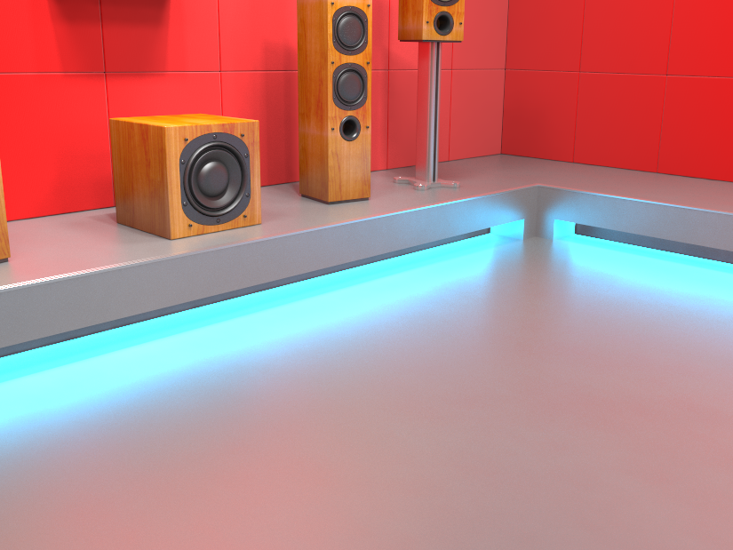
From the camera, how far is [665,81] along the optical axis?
3930 millimetres

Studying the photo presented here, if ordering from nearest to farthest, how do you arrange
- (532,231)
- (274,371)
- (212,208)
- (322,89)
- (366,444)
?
1. (366,444)
2. (274,371)
3. (212,208)
4. (322,89)
5. (532,231)

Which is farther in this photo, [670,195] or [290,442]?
[670,195]

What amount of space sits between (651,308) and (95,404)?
1811mm

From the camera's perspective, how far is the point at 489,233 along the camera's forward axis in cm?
379

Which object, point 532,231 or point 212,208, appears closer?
point 212,208

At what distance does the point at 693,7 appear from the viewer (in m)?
3.76

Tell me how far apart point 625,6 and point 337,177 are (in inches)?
78.0

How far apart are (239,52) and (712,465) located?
245cm

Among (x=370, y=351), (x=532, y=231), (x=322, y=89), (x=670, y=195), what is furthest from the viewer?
(x=532, y=231)

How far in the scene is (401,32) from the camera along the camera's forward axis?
3468 mm

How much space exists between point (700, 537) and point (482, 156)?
11.1 ft

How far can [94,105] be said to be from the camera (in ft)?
9.52

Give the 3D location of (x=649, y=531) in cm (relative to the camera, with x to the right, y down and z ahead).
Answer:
(52, 47, 144)

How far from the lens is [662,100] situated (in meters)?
3.96

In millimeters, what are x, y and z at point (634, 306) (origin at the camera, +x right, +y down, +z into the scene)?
(936, 109, 2716)

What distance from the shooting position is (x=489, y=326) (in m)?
2.51

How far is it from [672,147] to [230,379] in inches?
112

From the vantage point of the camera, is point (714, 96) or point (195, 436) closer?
point (195, 436)

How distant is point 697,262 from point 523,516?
2171mm

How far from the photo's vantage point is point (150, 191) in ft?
8.42

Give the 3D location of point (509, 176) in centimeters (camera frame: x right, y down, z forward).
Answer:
(71, -49, 389)

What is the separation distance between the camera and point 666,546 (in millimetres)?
1398
